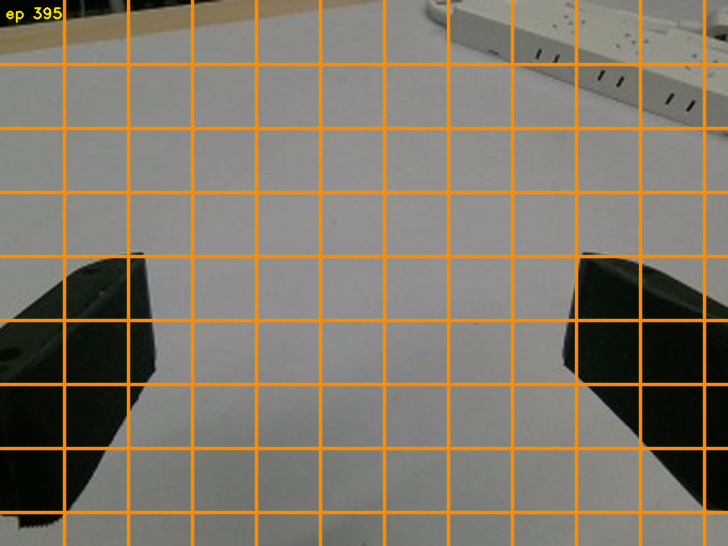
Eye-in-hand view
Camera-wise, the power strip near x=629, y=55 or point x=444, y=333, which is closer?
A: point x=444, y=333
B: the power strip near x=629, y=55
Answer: A
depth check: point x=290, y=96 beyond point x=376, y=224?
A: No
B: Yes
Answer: B
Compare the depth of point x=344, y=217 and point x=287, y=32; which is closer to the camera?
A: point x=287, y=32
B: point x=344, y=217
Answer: B
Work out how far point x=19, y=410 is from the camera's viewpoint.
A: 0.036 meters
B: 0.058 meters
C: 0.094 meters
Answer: B
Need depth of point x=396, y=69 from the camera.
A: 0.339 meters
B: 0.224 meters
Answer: A
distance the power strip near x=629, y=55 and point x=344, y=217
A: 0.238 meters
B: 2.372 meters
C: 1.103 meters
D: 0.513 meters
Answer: A
